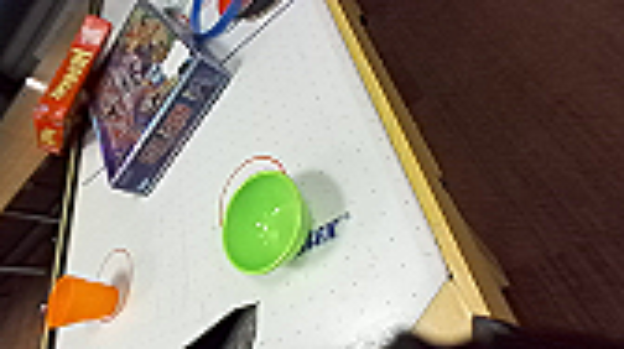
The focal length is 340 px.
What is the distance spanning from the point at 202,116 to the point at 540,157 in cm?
88.2

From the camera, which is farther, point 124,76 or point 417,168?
point 124,76

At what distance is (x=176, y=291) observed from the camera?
0.46 m

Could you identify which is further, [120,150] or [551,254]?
[551,254]

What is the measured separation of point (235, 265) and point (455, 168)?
878mm

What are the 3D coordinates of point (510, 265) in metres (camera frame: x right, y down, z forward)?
(0.521, 0.239, 0.880)

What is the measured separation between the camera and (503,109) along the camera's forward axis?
101.3 centimetres

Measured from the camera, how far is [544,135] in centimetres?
92.7

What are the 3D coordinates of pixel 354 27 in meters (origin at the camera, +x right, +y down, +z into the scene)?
(0.052, -0.177, 0.406)

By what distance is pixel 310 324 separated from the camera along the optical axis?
0.33m

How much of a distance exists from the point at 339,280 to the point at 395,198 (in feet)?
0.31

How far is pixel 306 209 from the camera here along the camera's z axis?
0.34 m

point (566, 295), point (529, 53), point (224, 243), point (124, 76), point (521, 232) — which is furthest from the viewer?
point (529, 53)

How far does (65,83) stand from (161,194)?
1.156 feet

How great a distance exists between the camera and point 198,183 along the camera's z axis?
512 mm

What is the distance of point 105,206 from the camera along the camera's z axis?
2.210 feet

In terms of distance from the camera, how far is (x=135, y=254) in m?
0.55

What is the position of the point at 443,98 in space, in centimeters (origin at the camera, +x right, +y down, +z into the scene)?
(44.7, -25.8, 113.6)

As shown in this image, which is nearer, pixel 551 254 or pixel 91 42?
pixel 91 42

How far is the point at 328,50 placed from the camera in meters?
0.43

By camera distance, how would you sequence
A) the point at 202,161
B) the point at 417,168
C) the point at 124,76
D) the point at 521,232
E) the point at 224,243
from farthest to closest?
1. the point at 521,232
2. the point at 124,76
3. the point at 202,161
4. the point at 224,243
5. the point at 417,168

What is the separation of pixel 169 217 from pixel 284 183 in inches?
10.46

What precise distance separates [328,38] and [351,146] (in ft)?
0.55
